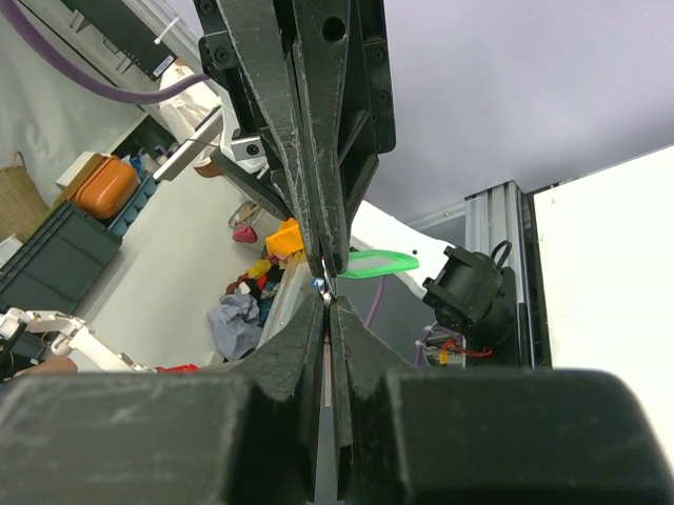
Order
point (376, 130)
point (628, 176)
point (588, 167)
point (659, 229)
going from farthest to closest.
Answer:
1. point (588, 167)
2. point (628, 176)
3. point (659, 229)
4. point (376, 130)

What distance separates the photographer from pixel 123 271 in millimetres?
2239

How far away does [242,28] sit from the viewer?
0.141 m

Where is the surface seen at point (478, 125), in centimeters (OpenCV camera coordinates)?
(22.5, -19.7, 64.7)

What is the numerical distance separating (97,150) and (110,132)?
188 mm

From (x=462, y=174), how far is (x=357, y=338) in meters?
0.681

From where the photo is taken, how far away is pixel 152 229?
8.030 ft

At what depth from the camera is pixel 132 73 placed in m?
2.740

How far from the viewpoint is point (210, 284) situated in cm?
263.4

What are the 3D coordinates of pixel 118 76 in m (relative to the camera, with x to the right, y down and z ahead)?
(-1.430, -1.157, 2.713)

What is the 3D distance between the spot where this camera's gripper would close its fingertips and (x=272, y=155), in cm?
7.7

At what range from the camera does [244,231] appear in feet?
9.228

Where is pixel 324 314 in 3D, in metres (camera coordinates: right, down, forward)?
(-0.003, 0.020, 0.132)

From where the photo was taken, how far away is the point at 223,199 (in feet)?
9.611

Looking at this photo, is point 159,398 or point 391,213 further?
point 391,213

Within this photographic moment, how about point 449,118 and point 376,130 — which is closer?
point 376,130

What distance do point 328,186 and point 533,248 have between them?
0.556 m

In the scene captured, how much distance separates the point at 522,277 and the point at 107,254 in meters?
2.098

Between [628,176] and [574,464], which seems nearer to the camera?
[574,464]

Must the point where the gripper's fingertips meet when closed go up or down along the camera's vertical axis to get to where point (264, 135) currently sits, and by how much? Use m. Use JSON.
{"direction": "up", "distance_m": 0.069}

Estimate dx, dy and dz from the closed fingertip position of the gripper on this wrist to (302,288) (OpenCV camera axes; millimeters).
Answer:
(-71, 68, 808)

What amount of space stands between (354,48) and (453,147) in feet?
1.855

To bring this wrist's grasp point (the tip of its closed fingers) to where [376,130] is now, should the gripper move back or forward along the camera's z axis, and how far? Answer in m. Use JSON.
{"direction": "forward", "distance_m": 0.040}

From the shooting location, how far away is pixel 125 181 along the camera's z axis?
7.686 feet

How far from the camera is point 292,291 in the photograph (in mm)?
977

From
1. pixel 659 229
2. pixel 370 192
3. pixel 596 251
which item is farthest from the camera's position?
pixel 370 192

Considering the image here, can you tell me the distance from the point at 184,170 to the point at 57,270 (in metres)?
1.090
